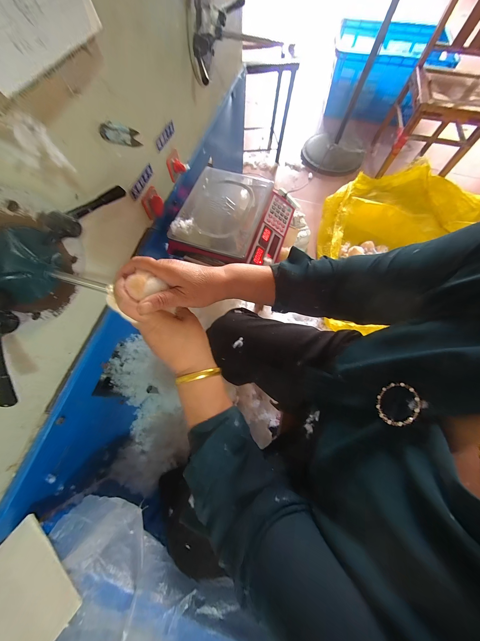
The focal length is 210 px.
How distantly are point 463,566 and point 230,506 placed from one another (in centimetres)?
18.7

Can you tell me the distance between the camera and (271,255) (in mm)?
637

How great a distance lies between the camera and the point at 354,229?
1261 millimetres

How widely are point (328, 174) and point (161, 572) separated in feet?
6.386

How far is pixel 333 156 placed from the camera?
144.0cm

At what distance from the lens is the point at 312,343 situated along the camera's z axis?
46.0 centimetres

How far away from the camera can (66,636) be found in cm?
33.0

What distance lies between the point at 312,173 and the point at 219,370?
159.7 cm

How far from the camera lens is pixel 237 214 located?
603 millimetres

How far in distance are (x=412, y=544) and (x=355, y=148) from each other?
2008 millimetres

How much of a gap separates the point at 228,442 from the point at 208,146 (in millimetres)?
1647

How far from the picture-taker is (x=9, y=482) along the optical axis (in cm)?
37.8

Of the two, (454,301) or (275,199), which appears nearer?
(454,301)

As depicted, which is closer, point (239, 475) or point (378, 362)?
point (378, 362)

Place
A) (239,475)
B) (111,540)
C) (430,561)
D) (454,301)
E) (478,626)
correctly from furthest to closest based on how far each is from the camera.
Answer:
(111,540)
(239,475)
(454,301)
(430,561)
(478,626)

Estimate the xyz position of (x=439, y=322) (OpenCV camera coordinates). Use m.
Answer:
(0.176, 0.002, 0.187)

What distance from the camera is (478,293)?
0.533 feet

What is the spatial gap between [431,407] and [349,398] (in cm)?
7.7

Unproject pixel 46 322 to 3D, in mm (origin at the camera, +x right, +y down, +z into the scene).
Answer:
(-326, 4, 359)

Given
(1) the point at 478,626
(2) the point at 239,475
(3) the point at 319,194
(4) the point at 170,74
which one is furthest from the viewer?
(3) the point at 319,194

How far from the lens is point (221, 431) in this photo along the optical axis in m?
0.247

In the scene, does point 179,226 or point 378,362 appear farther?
point 179,226

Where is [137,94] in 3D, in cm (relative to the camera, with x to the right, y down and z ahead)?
(-21.9, -48.2, 45.4)
